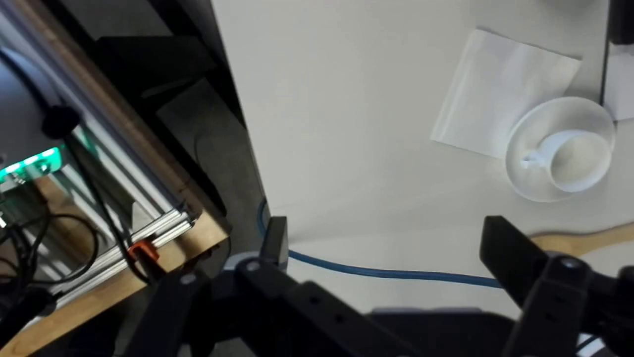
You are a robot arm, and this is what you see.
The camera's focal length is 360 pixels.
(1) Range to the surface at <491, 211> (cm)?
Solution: About 46 cm from the camera.
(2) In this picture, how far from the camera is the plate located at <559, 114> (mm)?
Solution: 394 mm, roughly.
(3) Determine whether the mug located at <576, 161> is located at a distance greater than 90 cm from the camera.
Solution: Nope.
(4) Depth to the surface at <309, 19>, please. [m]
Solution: 0.37 m or so.
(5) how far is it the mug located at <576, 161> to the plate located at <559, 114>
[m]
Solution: That's roughly 0.06 m.
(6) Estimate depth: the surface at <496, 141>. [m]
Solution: It's 0.42 m away.
